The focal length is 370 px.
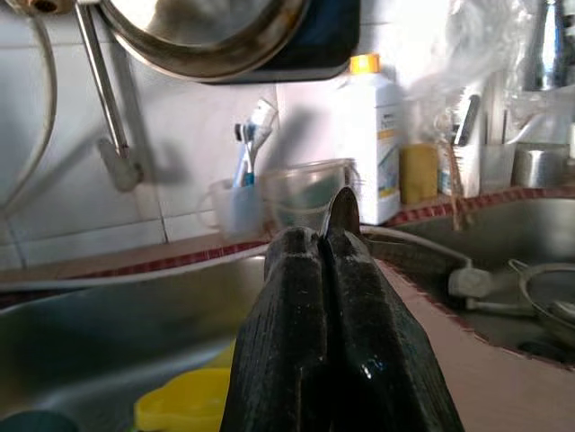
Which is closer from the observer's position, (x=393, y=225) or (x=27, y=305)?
(x=27, y=305)

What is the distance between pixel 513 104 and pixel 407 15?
0.21 metres

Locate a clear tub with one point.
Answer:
(305, 193)

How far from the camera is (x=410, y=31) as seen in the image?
1.809ft

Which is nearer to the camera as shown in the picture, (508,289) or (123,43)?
(123,43)

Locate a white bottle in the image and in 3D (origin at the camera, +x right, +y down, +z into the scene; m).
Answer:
[374, 135], at (0.108, -0.102, 0.471)

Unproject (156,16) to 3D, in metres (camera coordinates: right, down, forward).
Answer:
(-0.152, -0.222, 0.406)

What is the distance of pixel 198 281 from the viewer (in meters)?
0.47

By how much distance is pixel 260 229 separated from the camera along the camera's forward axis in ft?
1.64

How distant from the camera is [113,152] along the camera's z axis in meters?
0.42

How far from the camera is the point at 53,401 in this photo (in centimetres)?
42.9

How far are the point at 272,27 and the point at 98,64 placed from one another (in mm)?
212

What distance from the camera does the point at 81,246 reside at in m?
0.50

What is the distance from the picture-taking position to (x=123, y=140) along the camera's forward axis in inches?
18.01

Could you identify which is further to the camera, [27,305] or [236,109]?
[236,109]

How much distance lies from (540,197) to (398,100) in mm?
306

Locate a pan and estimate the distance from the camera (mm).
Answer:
[207, 35], 413 mm

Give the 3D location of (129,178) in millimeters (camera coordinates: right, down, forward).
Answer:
(-195, -43, 436)

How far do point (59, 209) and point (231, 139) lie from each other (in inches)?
9.85

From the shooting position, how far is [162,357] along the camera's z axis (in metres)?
0.48
